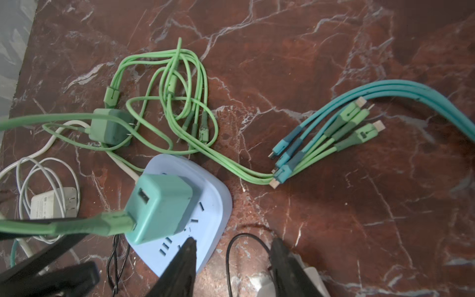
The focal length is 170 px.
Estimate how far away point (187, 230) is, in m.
0.151
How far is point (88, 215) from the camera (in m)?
0.238
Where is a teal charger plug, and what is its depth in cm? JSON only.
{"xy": [160, 205], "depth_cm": 11.0}
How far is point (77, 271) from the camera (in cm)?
9.6
